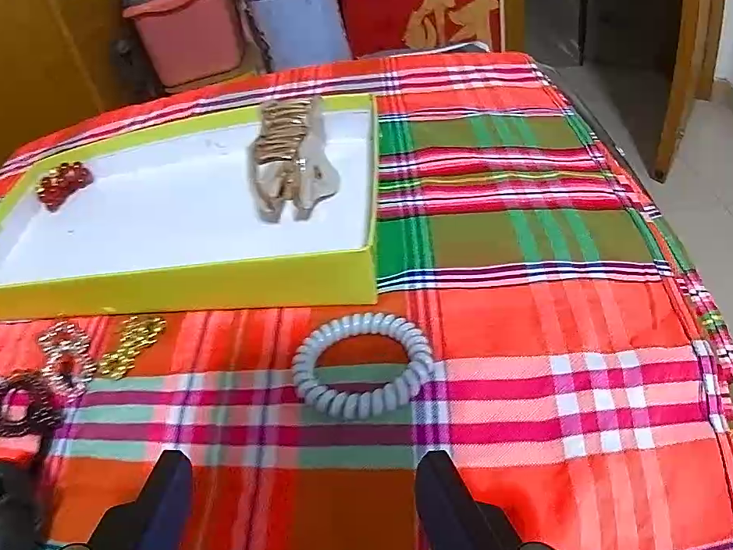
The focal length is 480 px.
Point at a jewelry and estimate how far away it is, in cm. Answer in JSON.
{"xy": [327, 401], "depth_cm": 17.9}
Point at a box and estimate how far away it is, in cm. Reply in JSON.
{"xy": [422, 5], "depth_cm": 89.3}
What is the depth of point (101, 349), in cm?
23.3
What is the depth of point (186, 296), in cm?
22.4
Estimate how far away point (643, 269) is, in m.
0.189
